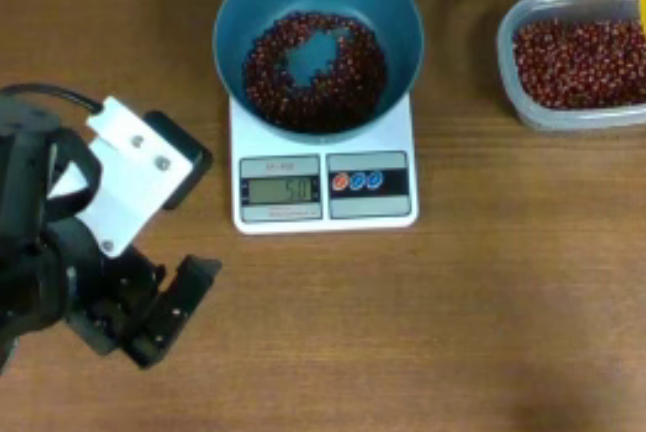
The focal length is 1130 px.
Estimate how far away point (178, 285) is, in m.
0.628
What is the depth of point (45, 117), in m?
0.537
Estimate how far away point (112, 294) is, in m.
0.616
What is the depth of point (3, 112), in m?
0.529
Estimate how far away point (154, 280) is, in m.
0.603
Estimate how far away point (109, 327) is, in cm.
61.9
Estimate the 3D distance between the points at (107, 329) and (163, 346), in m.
0.034
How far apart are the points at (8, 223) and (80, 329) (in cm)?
12.8
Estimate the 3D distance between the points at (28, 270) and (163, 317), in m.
0.098
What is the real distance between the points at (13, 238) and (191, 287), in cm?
12.9
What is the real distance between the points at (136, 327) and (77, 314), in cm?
3.4
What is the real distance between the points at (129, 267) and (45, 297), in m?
0.056
